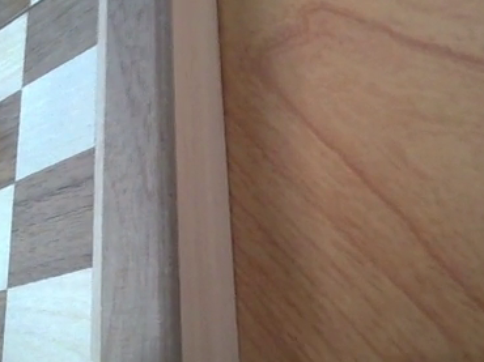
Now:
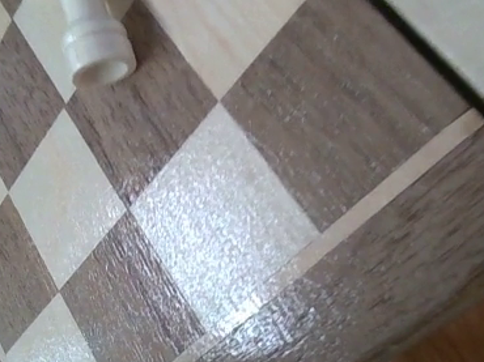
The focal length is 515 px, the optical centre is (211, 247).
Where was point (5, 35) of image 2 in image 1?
out of view
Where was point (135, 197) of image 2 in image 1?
out of view
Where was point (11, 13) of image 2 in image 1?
out of view
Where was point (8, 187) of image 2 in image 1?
out of view
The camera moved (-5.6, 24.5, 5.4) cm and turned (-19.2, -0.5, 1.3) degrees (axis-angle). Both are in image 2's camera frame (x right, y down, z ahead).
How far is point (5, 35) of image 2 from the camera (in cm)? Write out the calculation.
In image 1: out of view, so can't triangulate
Depth ≈ 15.5 cm
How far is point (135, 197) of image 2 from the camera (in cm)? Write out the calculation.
In image 1: out of view, so can't triangulate
Depth ≈ 12.5 cm
